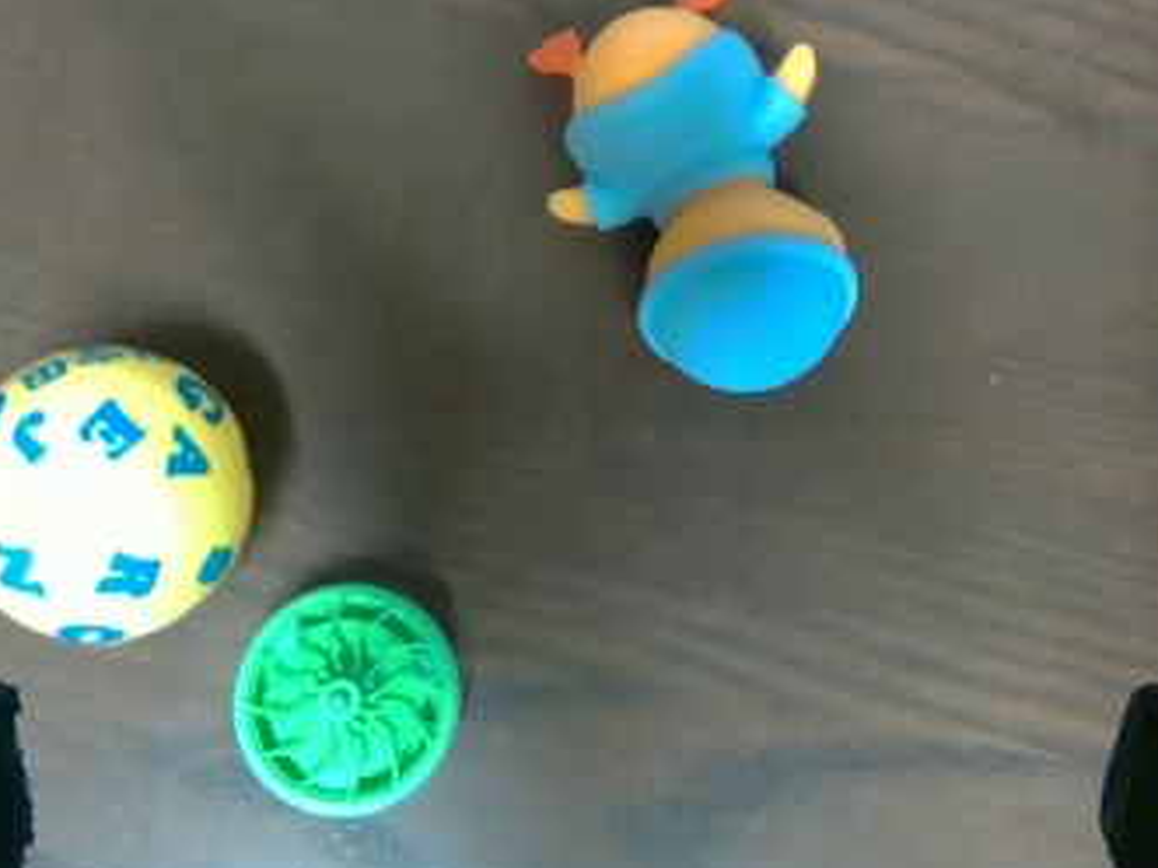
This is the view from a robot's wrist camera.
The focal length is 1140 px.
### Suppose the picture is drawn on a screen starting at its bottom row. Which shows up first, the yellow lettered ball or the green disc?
the green disc

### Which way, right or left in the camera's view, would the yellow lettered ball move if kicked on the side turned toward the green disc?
left

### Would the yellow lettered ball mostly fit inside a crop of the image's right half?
no

